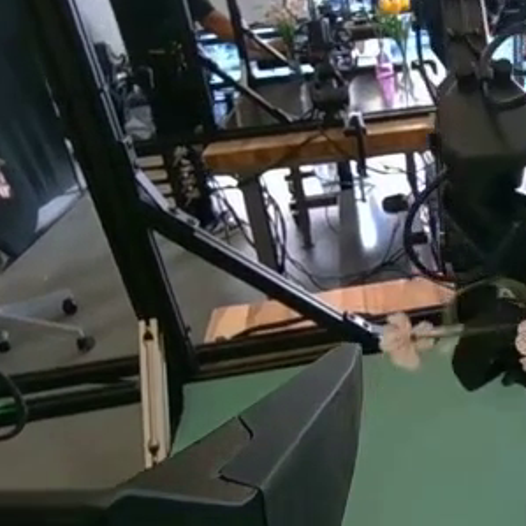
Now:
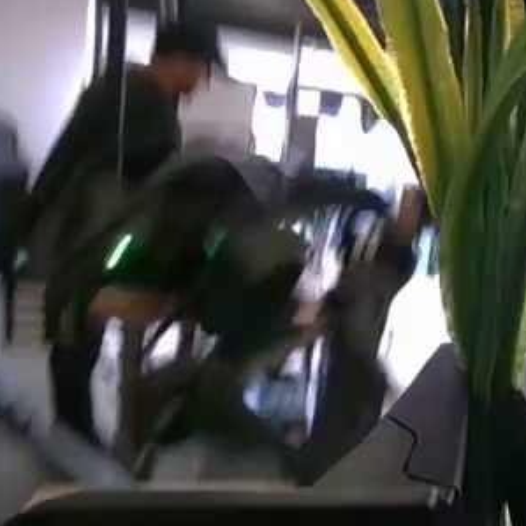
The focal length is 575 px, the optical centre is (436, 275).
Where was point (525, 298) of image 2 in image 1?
moved
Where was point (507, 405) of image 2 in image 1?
on the gripper
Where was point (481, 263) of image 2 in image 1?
moved
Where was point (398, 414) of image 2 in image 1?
on the gripper
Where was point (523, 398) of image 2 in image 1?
on the gripper
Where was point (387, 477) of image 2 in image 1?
on the gripper
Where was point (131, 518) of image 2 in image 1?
on the gripper
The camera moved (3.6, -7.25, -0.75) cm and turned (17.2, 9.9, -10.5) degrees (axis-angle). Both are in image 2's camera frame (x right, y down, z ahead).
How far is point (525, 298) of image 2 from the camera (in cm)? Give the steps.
In image 1: it moved, so can't triangulate
Depth by eye ≈ 9.8 cm
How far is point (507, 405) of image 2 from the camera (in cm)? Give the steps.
In image 1: it moves with the camera, so can't triangulate
Depth by eye ≈ 8.6 cm
